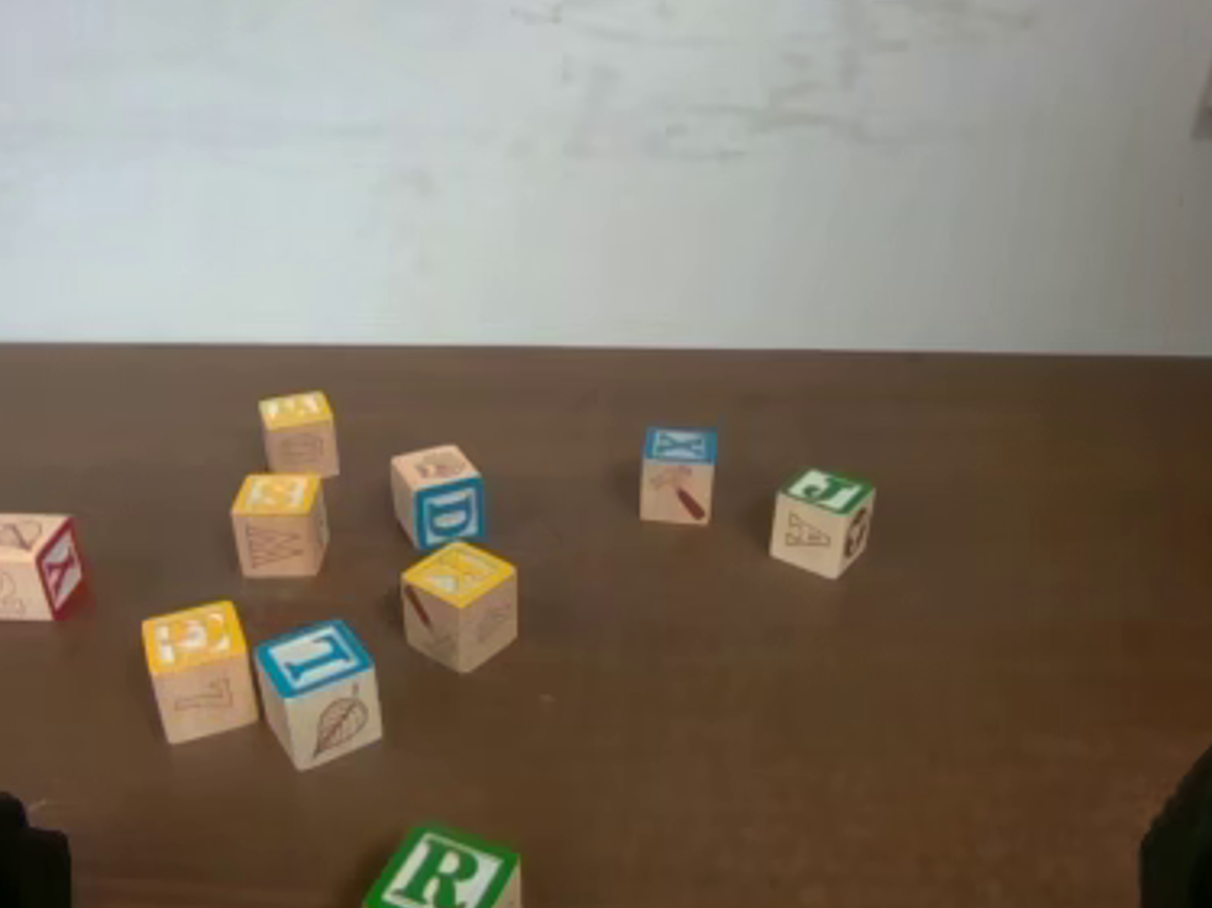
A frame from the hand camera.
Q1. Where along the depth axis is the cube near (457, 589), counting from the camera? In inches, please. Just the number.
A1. 14.3

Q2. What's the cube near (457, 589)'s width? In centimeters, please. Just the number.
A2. 3.9

